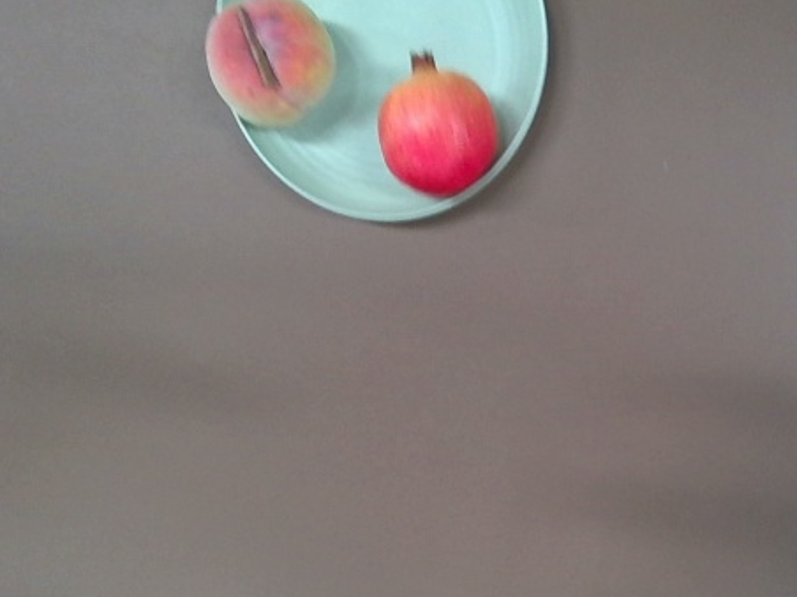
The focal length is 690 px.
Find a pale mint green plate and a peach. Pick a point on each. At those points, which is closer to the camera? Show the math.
Pale mint green plate: at (478, 18), depth ≈ 46.8 cm
Peach: at (270, 55), depth ≈ 42.2 cm
Comparison: 42.2 < 46.8
Closer: peach
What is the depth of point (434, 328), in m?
0.533
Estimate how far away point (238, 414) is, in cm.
56.5
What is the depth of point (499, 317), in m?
0.526
